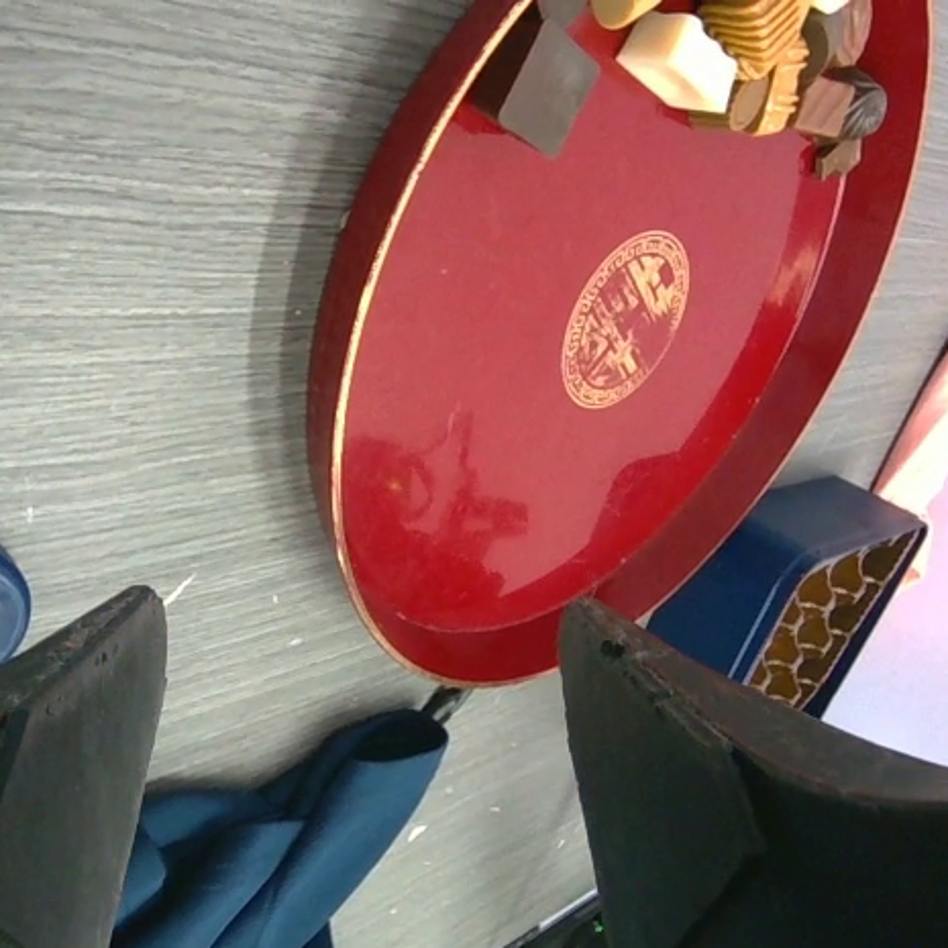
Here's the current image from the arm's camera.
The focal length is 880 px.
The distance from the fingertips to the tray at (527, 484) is 0.207 m.
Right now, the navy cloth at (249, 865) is 0.199 m from the gripper tips.
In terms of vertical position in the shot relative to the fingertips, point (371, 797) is further down.
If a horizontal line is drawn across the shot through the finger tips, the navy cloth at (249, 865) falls below it.
